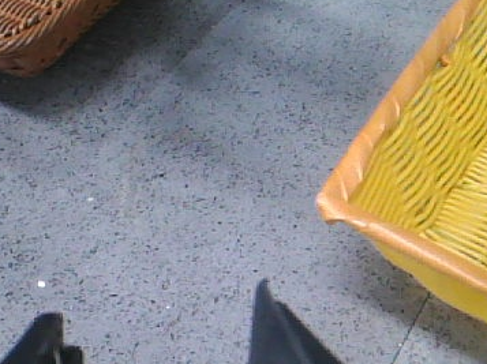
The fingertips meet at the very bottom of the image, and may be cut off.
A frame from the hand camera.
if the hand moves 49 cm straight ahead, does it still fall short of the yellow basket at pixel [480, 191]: No
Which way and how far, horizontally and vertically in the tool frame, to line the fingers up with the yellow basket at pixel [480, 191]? 17.6 cm right, then 6.8 cm down
